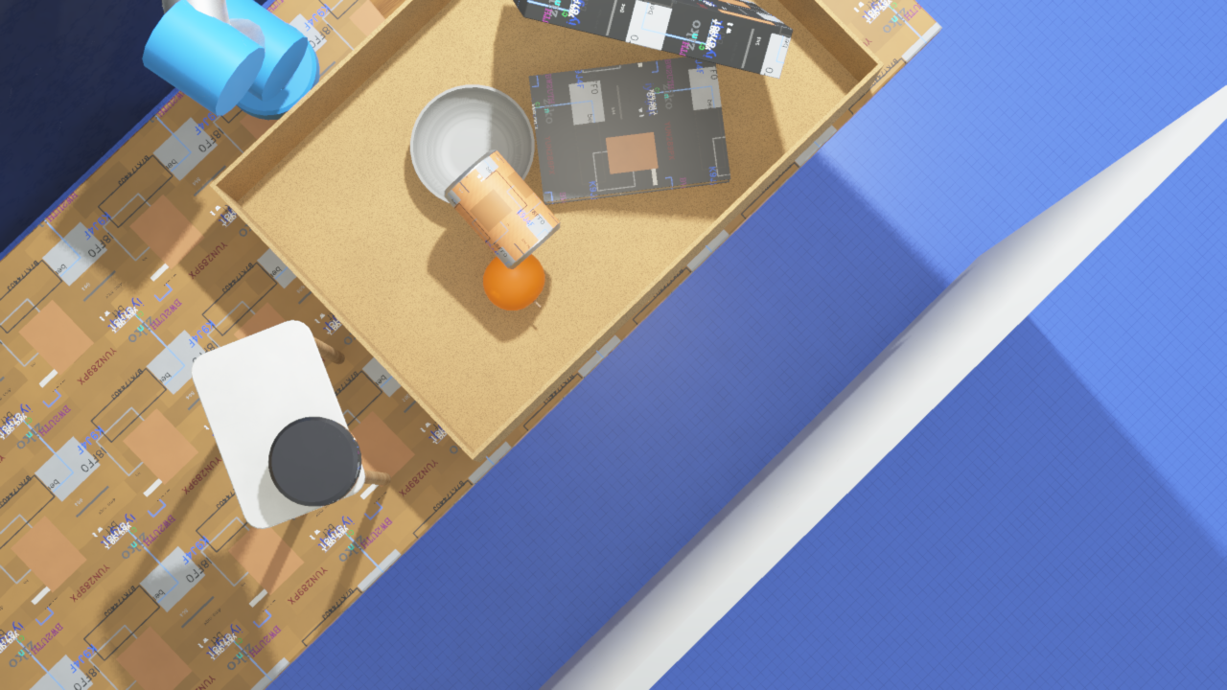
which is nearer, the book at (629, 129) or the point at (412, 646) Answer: the book at (629, 129)
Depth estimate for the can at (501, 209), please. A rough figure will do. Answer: 2.1 meters
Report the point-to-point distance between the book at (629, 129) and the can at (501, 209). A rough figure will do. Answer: 0.2 meters
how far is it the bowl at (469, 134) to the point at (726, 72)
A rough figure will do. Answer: 0.3 meters
